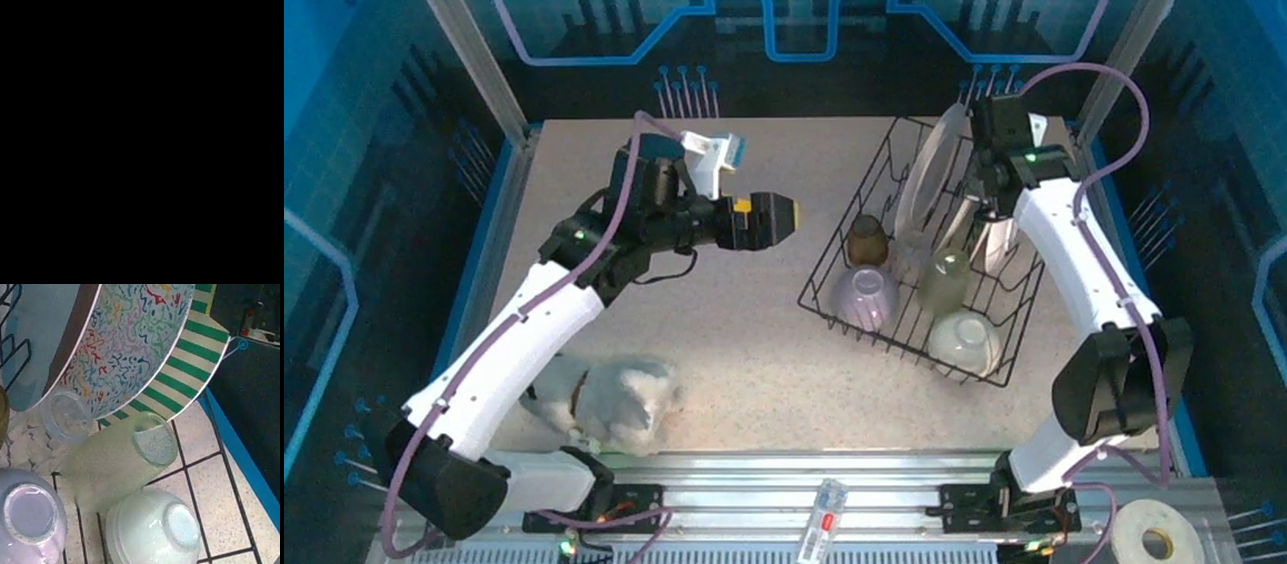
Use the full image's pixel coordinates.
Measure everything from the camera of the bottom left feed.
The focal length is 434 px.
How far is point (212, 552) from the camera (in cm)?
59.4
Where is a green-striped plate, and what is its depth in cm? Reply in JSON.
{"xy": [207, 334], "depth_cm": 41.8}
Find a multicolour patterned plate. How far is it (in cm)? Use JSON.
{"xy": [140, 291], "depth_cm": 43.2}
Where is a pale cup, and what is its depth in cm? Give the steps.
Position in the image: (118, 461)
Opposite edges: (101, 430), (138, 489)
Span in the image = sqrt((138 - 101)^2 + (489 - 430)^2) = 70 px
Physical span ≈ 7.1 cm
Distance = focal length * physical span / span in the image = 434 * 7.1 / 70 = 44.0 cm
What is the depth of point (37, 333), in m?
0.43
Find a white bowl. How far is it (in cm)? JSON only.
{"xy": [156, 537], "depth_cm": 44.0}
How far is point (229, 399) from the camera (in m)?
0.77
